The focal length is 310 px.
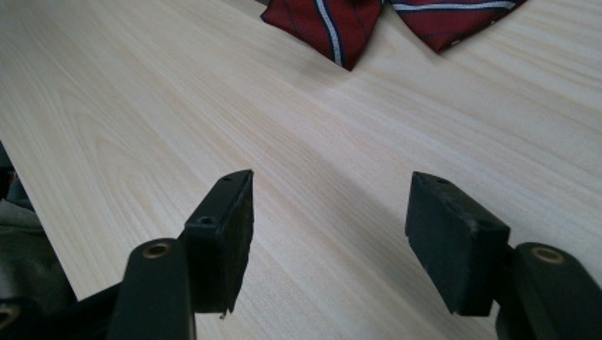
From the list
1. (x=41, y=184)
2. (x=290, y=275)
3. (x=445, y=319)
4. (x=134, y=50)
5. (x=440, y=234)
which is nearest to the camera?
(x=440, y=234)

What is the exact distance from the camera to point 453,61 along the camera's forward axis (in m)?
0.168

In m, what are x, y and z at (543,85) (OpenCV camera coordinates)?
(0.118, -0.041, 0.149)

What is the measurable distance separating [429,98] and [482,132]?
0.032 metres

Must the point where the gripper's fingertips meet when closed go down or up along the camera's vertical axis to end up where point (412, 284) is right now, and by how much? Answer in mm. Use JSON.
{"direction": "down", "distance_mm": 45}

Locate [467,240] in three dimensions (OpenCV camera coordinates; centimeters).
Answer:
(3.7, 1.6, 6.9)

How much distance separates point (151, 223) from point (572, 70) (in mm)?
244

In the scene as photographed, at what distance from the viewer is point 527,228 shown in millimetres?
132

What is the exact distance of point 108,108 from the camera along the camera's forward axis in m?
0.244

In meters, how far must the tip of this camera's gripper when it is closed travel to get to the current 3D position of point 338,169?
0.057

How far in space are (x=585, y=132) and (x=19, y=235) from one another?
0.436m

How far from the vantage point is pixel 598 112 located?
0.138m

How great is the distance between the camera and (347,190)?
162 millimetres

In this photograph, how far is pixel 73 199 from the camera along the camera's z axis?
0.222m

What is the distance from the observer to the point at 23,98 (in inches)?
11.31

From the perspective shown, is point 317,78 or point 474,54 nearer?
point 474,54

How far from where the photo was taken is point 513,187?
0.456 ft

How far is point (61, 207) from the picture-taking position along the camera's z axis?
223mm

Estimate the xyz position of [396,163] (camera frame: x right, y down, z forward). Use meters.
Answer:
(0.050, -0.003, 0.159)

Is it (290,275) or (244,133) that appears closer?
(290,275)

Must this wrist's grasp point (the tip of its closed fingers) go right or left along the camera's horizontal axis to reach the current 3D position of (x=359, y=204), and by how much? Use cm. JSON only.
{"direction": "right", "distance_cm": 2.1}

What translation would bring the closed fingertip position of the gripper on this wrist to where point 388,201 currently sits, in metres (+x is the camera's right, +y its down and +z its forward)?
(0.035, 0.009, 0.042)

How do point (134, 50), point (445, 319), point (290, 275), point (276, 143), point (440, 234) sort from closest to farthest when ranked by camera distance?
point (440, 234) → point (445, 319) → point (290, 275) → point (276, 143) → point (134, 50)

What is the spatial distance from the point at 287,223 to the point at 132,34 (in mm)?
226

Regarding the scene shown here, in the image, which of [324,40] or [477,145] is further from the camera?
[324,40]

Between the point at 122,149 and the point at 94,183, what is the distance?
0.103 ft

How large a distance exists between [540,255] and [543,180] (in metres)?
0.094
